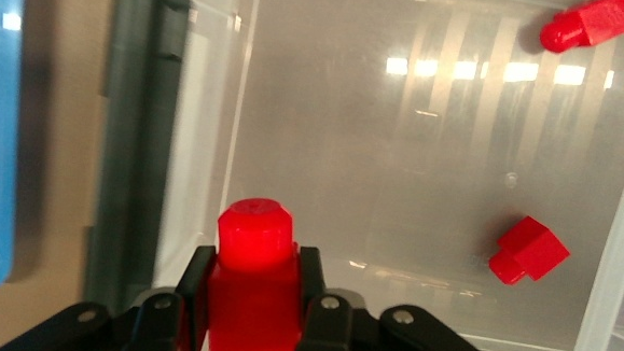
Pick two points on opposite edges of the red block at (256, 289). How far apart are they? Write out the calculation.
True size ≈ 2.9 cm
Edges: (209, 289), (299, 289)
Apparent size = 299 - 209 = 90 px
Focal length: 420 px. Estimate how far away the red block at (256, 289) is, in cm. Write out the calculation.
Depth = focal length × true size / apparent size = 420 × 2.9 / 90 = 13.5 cm
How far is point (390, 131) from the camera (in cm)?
35.9
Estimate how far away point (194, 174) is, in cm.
34.2
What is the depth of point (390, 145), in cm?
36.1
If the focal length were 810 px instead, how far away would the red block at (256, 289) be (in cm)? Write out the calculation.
Depth = focal length × true size / apparent size = 810 × 2.9 / 90 = 26.1 cm
